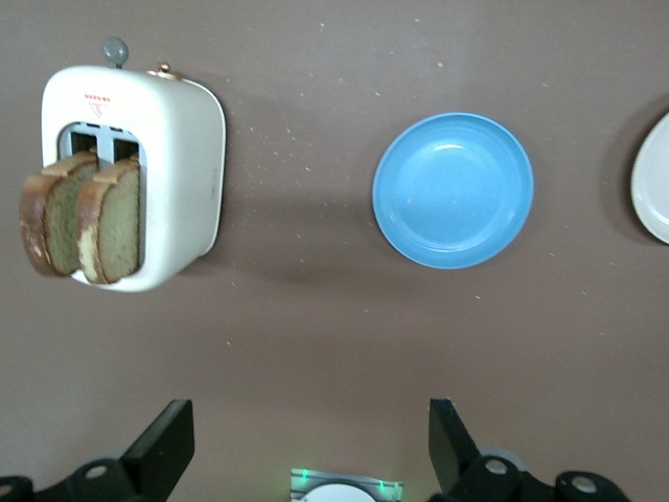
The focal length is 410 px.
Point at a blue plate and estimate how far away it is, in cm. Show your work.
Pixel: (454, 183)
Edge pixels: (373, 190), (532, 190)
Span in pixels = 532 - 373 = 159 px
True span: about 19.9 cm
Distance from the camera = focal length * true span / span in pixels = 410 * 19.9 / 159 = 51.3 cm
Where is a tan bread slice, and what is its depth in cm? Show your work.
Pixel: (49, 192)
Edge pixels: (41, 274), (63, 159)
Span in pixels = sqrt((63 - 41)^2 + (274 - 159)^2) = 117 px
True span: about 10.4 cm
Distance from the camera = focal length * true span / span in pixels = 410 * 10.4 / 117 = 36.4 cm
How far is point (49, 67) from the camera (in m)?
0.516
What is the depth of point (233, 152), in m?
0.535
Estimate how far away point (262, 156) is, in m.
0.535
